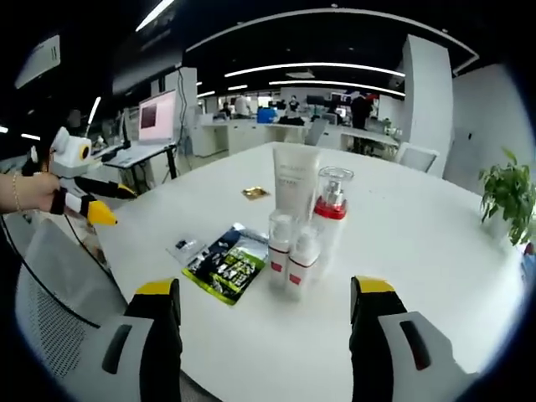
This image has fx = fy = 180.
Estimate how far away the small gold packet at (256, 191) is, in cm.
54.0
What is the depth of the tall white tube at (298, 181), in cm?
22.7
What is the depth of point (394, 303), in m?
0.062
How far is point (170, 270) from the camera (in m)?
0.264
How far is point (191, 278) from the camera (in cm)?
25.2
